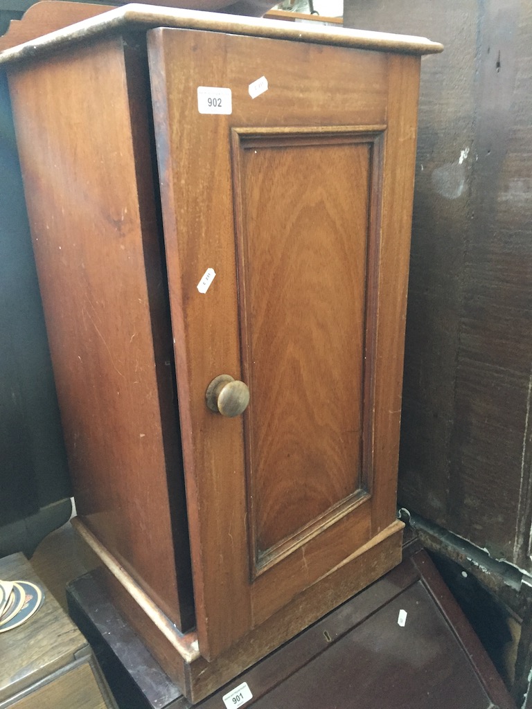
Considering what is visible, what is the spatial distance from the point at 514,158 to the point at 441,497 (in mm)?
683

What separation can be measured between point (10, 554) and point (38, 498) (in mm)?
115

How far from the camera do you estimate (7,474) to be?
44.1 inches

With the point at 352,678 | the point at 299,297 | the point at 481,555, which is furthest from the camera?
the point at 481,555

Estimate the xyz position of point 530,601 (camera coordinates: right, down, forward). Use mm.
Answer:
(511, 478, 1115)

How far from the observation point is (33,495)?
1.16 m

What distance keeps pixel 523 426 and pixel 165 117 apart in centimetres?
80

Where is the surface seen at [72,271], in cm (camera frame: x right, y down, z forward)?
(-29, -12, 85)

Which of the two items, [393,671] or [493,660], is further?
[493,660]

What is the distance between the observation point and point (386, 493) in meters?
1.07

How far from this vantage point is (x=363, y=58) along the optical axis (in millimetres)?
770

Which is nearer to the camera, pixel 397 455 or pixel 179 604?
pixel 179 604

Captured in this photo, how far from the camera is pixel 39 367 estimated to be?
1101 mm

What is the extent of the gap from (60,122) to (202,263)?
11.7 inches

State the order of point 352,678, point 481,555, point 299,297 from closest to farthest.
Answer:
point 299,297 < point 352,678 < point 481,555

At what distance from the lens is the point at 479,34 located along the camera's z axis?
930 millimetres

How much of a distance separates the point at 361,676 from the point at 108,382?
0.68 m

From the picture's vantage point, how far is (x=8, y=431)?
110cm

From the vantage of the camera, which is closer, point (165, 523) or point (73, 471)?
point (165, 523)

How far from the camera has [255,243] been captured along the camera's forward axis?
28.8 inches

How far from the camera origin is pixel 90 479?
3.34 feet

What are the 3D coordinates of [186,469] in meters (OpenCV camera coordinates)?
(-0.10, 0.15, 0.74)

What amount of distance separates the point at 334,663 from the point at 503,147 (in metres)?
0.92
